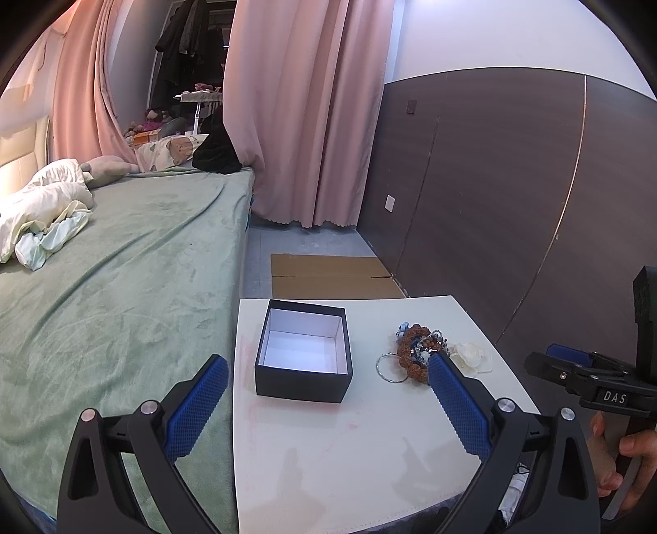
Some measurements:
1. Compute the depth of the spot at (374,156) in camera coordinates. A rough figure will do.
1606 mm
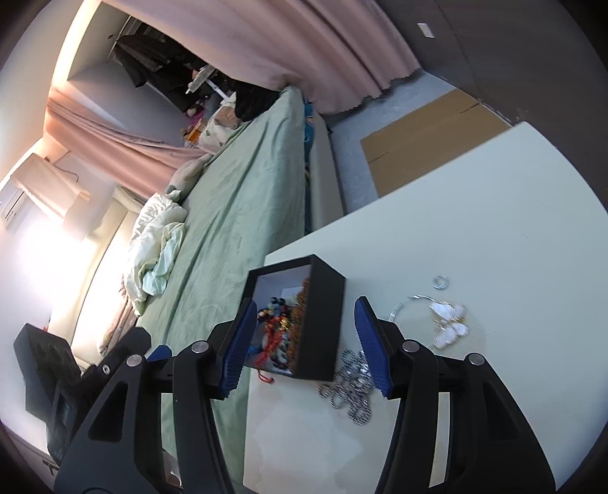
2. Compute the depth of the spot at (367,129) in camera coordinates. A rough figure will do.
1224 mm
